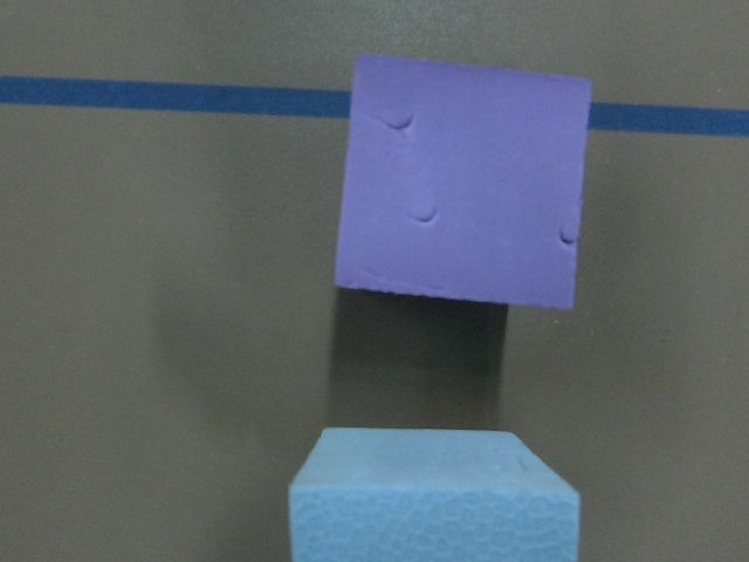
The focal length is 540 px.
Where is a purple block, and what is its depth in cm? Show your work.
Pixel: (466, 157)
Edges: (347, 170), (580, 192)
Size in the image = sqrt((580 - 347)**2 + (192 - 170)**2) = 234 px
Physical size ~ 5.9 cm
Depth = focal length * physical size / size in the image = 540 * 5.9 / 234 = 13.6 cm
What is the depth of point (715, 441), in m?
0.198
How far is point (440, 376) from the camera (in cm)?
19.6
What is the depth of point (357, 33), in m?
0.195
